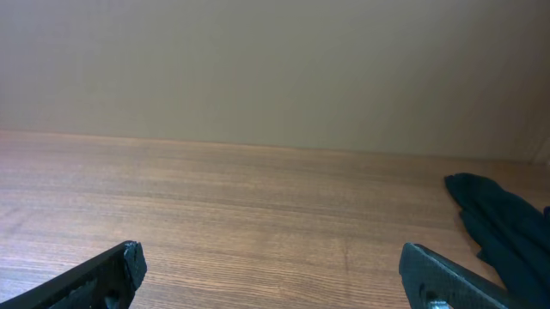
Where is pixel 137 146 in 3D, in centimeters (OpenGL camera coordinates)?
(-30.1, 1.6, -62.2)

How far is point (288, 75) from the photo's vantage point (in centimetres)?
56.5

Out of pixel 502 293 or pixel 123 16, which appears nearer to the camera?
pixel 502 293

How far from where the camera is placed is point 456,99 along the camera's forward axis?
21.98 inches

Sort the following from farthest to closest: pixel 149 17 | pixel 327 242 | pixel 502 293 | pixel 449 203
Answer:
pixel 149 17
pixel 449 203
pixel 327 242
pixel 502 293

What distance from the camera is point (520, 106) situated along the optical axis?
55.3 cm

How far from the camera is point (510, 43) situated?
19.83 inches

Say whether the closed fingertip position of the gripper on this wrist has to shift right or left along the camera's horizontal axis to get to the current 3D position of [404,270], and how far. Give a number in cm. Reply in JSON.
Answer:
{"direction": "right", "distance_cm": 4.5}

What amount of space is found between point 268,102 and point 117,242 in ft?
1.239

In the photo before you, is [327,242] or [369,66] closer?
[327,242]

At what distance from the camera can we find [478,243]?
14.74 inches

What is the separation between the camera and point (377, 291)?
0.994 feet

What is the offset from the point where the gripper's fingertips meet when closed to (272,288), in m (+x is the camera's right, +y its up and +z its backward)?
(0.001, -0.112, -0.207)

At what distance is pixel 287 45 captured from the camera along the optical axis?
0.538 meters

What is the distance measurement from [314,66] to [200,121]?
10.79 inches

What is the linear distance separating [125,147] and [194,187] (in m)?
0.247

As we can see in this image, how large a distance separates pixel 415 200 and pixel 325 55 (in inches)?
12.29

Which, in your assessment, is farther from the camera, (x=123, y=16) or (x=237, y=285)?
(x=123, y=16)

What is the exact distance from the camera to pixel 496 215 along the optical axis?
0.396m

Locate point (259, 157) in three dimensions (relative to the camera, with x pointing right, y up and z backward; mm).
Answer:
(-28, -8, -592)

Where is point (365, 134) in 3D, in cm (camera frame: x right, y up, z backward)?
(20.3, 4.2, -60.8)

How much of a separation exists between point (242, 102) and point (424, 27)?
373 mm

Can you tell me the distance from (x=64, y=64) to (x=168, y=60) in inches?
9.29

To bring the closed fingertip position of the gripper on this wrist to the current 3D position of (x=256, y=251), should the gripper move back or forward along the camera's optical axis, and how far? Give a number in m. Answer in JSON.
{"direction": "forward", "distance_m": 0.256}

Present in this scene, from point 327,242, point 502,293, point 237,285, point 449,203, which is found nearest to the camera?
point 502,293

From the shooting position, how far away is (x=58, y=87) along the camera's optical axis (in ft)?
2.029

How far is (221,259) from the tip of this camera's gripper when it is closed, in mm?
267
